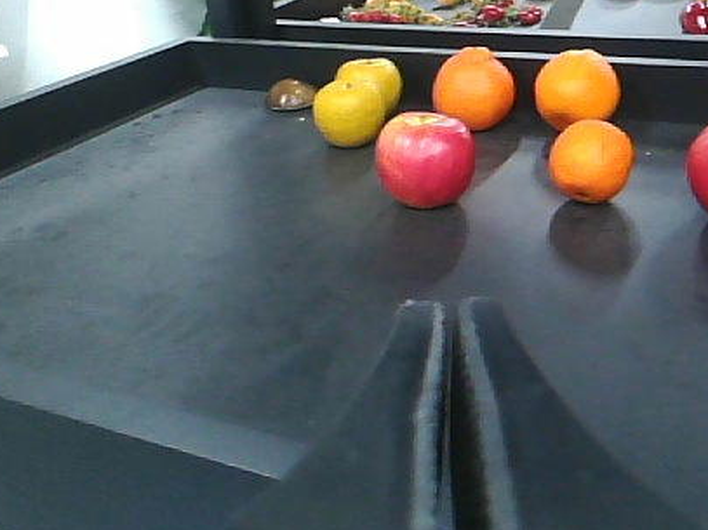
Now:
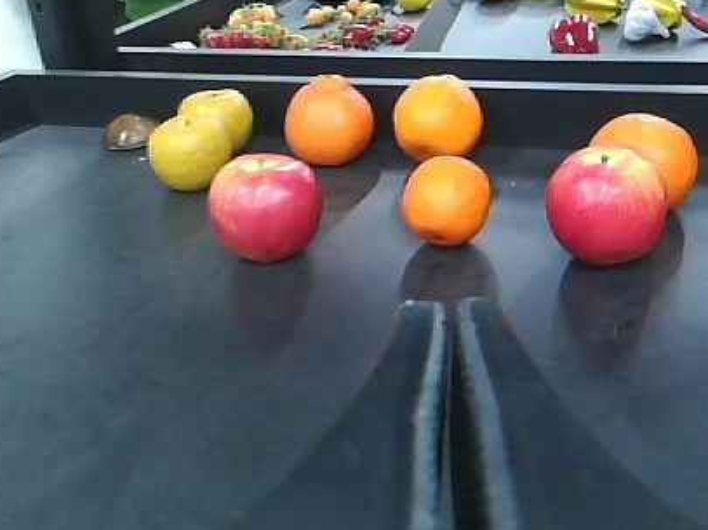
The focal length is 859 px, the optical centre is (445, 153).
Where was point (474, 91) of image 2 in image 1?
[612, 65]
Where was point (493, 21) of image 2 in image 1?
[620, 6]
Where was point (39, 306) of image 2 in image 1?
[231, 234]
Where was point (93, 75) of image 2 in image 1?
[257, 43]
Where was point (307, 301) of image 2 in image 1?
[464, 241]
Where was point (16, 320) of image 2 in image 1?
[214, 243]
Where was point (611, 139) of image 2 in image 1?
out of view
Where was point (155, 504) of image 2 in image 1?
[353, 390]
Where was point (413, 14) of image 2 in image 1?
out of view
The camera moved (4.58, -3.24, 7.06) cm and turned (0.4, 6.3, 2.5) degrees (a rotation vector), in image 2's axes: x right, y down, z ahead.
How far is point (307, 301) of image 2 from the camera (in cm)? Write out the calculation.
Same point in image 1: (464, 241)
Lens distortion: small
Corrected for the turn = (464, 241) rotated by (-0.4, -6.3, -2.5) degrees = (373, 249)
Parallax in x = 373 - 307 = 66 px
Pixels from centre = 373 - 445 = -72 px
Depth = (focal length · move right - pixels from centre · move ahead) / parallax = (859 · 4.58 - (-72) · 7.06) / 66 = (3934.22 - (-508.32)) / 66 = 4442.54 / 66 = 67.3 cm
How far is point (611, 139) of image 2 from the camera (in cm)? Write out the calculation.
Same point in image 1: out of view, so can't triangulate
Estimated depth ≈ 75.2 cm
